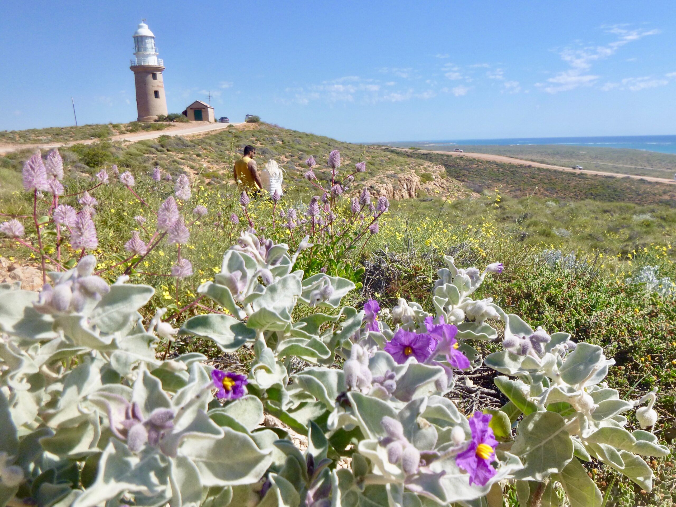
How wide does the pink mulla mulla flower located at (x=35, y=174) measure (m)? Return JSON. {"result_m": 0.049}
how long is the pink mulla mulla flower located at (x=35, y=174) actually, not in the image
Give it in m. Return JSON. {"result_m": 0.074}
Need depth of the pink mulla mulla flower located at (x=35, y=174) from the camera. Give it in m. Return JSON. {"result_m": 1.057}
